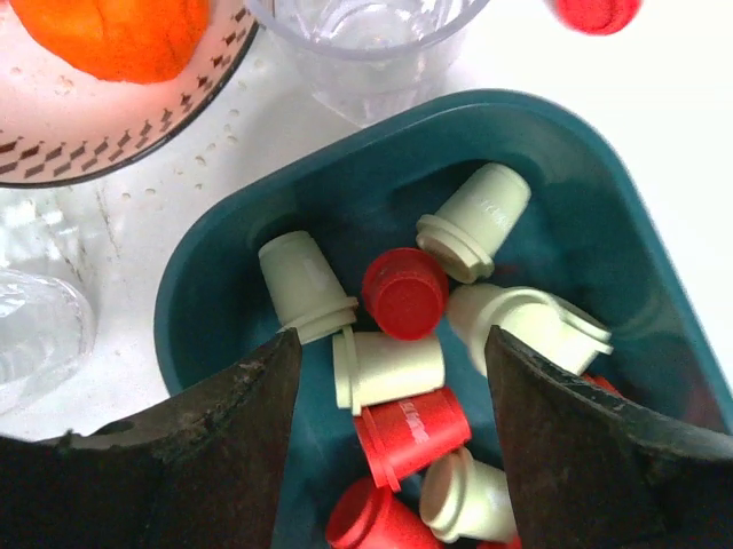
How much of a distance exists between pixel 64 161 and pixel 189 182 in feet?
0.16

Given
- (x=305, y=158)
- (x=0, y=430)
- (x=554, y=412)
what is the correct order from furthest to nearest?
1. (x=0, y=430)
2. (x=305, y=158)
3. (x=554, y=412)

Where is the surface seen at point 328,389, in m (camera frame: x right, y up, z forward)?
(-0.018, -0.051, 0.204)

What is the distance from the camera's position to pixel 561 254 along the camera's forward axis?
0.605 ft

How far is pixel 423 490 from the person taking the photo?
187 millimetres

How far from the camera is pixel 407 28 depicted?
199mm

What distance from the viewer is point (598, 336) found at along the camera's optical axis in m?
0.17

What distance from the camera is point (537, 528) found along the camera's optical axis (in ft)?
0.32

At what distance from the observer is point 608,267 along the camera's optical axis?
157 millimetres

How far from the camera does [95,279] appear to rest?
21.2cm

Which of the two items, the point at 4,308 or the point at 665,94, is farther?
the point at 665,94

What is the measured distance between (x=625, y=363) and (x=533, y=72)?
5.10 inches

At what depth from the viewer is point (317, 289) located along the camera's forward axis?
172mm

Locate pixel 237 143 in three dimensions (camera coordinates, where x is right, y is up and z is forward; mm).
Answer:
(-60, 62, 208)

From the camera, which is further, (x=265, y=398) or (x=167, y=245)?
(x=167, y=245)

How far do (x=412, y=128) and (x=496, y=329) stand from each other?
68 mm

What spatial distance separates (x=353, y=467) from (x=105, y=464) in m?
0.17
